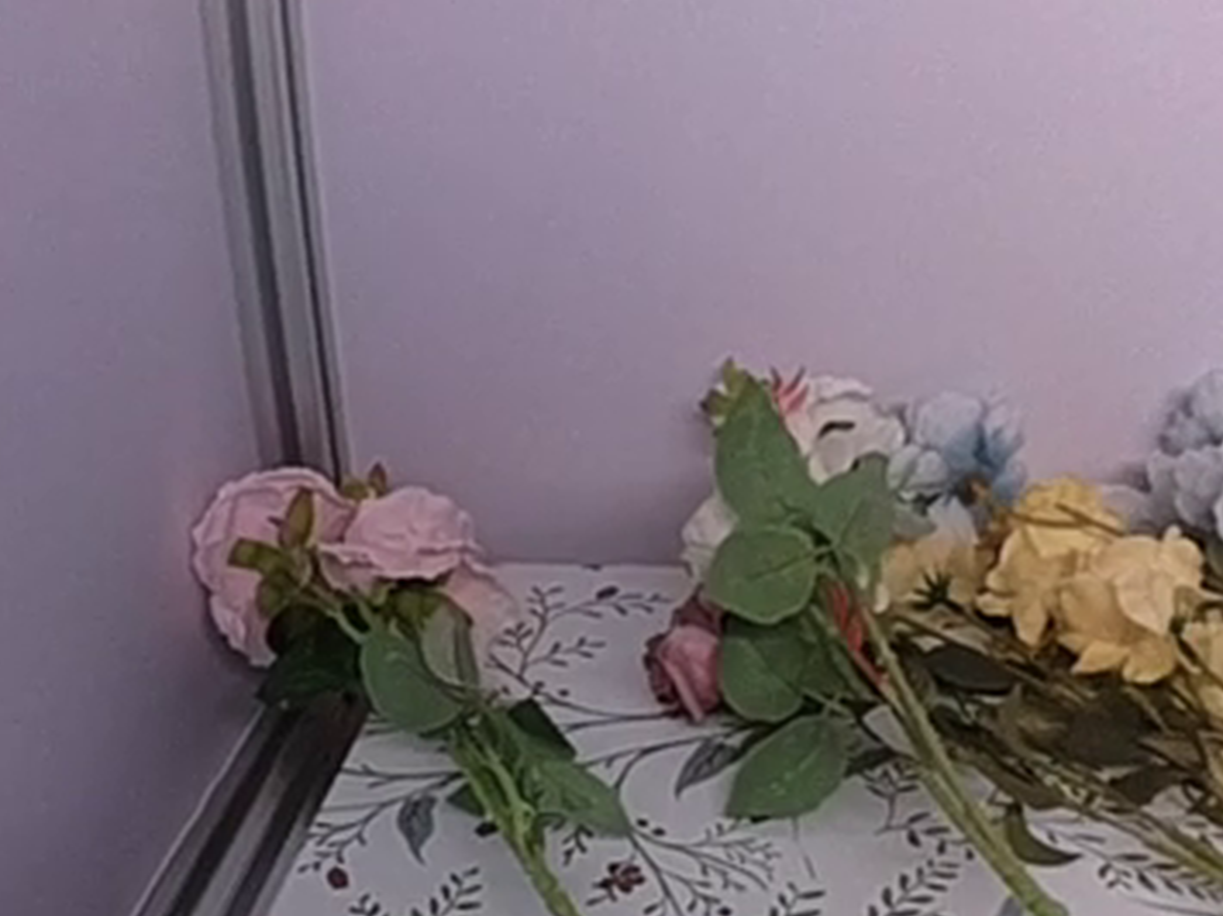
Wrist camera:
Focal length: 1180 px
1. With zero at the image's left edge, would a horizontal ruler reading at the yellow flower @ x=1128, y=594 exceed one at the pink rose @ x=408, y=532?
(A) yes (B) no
A
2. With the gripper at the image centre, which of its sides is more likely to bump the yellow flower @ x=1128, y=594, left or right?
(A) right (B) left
A
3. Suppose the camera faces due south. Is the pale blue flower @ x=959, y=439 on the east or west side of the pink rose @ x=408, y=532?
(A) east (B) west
B
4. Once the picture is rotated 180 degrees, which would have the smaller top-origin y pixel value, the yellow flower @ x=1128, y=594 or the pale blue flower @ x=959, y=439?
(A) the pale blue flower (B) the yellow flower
B
